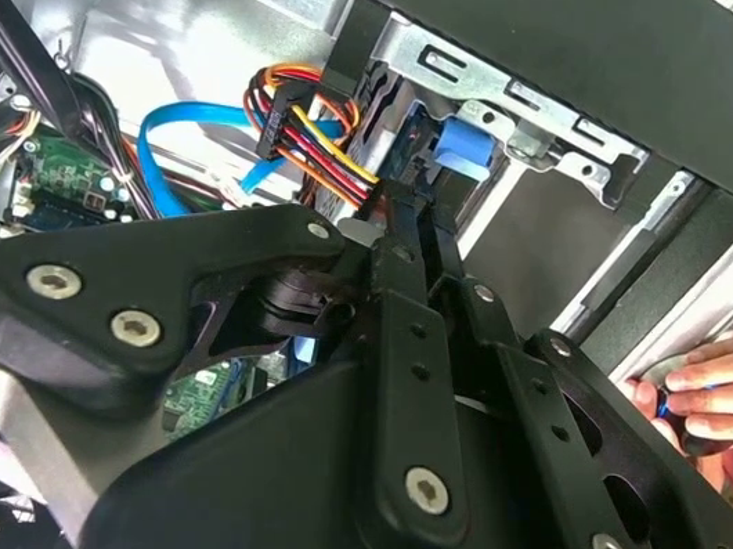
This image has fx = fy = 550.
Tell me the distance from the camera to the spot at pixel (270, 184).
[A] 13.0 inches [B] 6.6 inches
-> [A] 13.0 inches
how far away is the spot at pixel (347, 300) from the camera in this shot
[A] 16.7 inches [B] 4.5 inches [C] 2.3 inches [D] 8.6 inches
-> [B] 4.5 inches
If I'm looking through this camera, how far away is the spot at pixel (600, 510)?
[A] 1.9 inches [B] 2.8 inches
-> [B] 2.8 inches
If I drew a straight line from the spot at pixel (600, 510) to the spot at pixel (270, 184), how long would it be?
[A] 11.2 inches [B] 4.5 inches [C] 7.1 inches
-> [A] 11.2 inches
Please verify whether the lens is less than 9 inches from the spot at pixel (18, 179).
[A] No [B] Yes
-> [A] No
